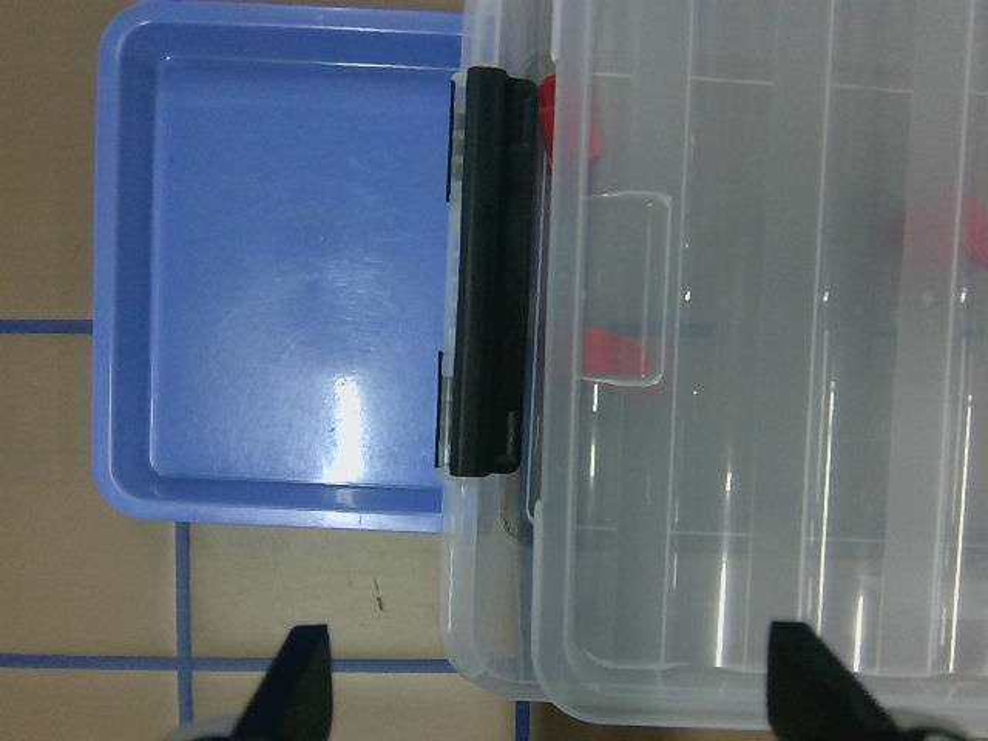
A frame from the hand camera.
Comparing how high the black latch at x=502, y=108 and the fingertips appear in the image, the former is higher.
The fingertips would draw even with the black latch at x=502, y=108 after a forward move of 17.1 cm.
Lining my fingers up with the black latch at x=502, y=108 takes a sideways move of 1.0 cm to the left.
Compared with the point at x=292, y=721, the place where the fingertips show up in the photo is higher.
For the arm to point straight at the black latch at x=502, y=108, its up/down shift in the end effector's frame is 15.7 cm up.
